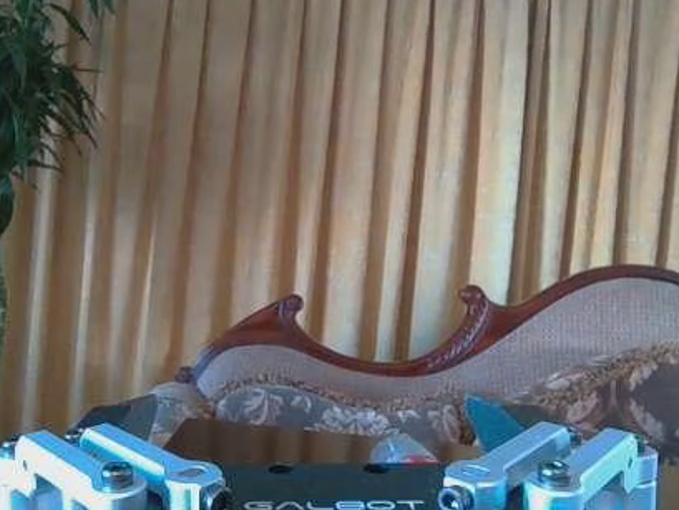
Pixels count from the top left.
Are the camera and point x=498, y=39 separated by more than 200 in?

No.

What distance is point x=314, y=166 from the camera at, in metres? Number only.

2.588

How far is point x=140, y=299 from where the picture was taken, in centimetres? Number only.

257.1

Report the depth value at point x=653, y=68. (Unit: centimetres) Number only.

267.1

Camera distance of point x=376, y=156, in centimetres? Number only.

260.2

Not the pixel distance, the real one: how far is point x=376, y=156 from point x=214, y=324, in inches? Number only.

36.1

